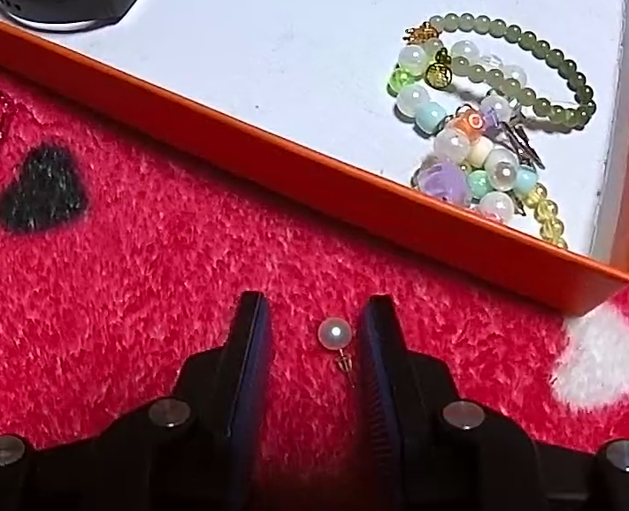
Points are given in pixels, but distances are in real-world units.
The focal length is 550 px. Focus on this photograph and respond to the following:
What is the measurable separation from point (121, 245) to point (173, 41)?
0.247 feet

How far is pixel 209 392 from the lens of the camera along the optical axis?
88mm

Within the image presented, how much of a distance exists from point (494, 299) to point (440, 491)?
0.07 m

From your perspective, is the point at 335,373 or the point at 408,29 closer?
the point at 335,373

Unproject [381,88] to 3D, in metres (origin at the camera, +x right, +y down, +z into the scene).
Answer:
(0.021, -0.051, 0.160)

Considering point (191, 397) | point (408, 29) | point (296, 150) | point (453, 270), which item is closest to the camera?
point (191, 397)

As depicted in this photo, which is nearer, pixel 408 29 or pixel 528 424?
pixel 528 424

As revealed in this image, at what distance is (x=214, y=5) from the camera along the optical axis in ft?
0.58

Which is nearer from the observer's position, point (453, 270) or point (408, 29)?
point (453, 270)

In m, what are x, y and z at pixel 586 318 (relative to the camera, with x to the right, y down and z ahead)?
(0.071, 0.019, 0.131)

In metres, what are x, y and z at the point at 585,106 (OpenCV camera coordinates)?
(0.087, -0.045, 0.153)

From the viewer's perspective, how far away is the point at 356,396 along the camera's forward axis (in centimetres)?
12.5

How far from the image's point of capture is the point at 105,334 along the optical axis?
13.0 centimetres

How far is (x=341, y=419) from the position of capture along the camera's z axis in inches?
4.82

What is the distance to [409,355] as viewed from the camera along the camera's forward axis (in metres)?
0.10

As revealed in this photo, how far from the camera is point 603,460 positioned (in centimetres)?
6.7

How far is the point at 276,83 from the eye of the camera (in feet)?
0.53

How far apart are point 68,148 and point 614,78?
18.4cm

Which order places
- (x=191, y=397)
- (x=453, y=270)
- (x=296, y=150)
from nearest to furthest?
(x=191, y=397)
(x=296, y=150)
(x=453, y=270)

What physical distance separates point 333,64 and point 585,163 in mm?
85

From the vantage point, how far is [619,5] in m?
0.18

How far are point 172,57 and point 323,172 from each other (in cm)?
8.1

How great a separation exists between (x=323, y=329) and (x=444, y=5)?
0.12 m
